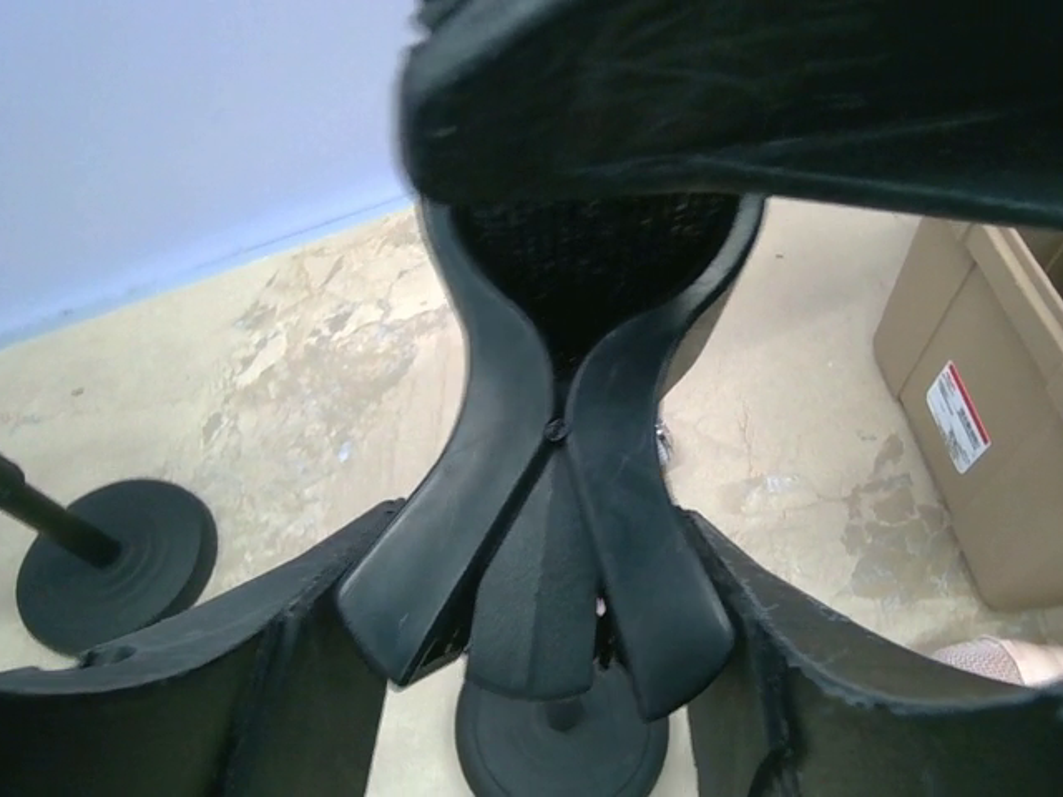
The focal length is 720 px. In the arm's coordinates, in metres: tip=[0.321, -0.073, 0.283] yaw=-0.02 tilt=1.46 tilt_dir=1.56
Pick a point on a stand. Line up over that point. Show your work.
Stand: pixel (118, 563)
Where the gripper would land: (539, 521)
Error right in the image ≈ -0.272 m
Error up in the image ≈ 0.098 m, after correcting for the viewing angle (in raw pixels, the point is below the landing spot)
Image right, in the arm's axes = (cos(yaw), sin(yaw)) = (cos(-0.02), sin(-0.02)) = (1.000, -0.020)
Image up, in the arm's axes = (-sin(yaw), cos(yaw)) = (0.020, 1.000)
Move = error right × image right + error up × image up = -0.272 × (1.000, -0.020) + 0.098 × (0.020, 1.000) = (-0.270, 0.103) m
Goal = tip + move = (0.321, -0.073) + (-0.270, 0.103) = (0.051, 0.030) m
Distance to move = √((-0.270)² + 0.103²) = 0.289 m
Lined up before moving (within 0.02 m)? 0.289 ≥ 0.02, so no
